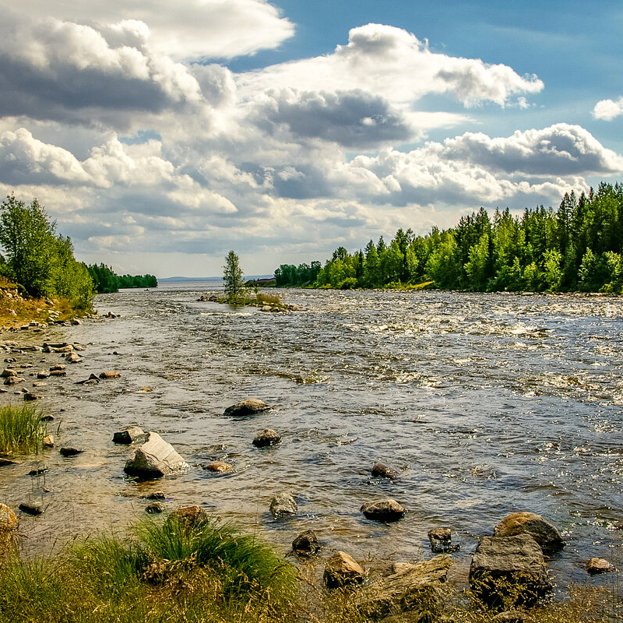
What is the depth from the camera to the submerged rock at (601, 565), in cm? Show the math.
Edges: (585, 569), (613, 565)
Physical size parallel to the image plane ≈ 34.8 cm
Apparent size = sqrt((613 - 585)^2 + (569 - 565)^2) = 28 px
Focal length ≈ 520 px
Distance from the camera = focal length * physical size / apparent size = 520 * 34.8 / 28 = 646.3 cm
